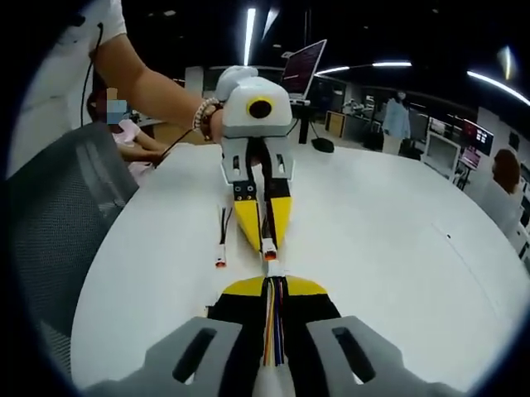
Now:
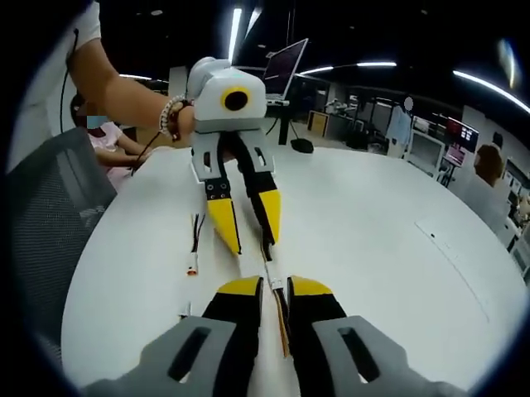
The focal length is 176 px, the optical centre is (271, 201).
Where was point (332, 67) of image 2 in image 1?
[348, 67]
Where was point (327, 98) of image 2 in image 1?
[344, 98]
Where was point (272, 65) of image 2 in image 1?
[291, 66]
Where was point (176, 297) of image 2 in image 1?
[203, 287]
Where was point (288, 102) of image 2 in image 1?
[309, 102]
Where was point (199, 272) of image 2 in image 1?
[228, 264]
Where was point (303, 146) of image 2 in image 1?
[324, 146]
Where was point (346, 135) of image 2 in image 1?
[363, 135]
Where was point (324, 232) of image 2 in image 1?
[346, 229]
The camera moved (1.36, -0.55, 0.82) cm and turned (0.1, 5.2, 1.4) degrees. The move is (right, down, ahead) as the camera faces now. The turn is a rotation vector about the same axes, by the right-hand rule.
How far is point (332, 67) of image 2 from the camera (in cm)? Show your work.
In image 1: (348, 67)
Lens distortion: too large to triangulate
Estimated depth ≈ 398.9 cm
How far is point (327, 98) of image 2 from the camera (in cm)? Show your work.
In image 1: (344, 98)
Lens distortion: too large to triangulate
Estimated depth ≈ 460.2 cm
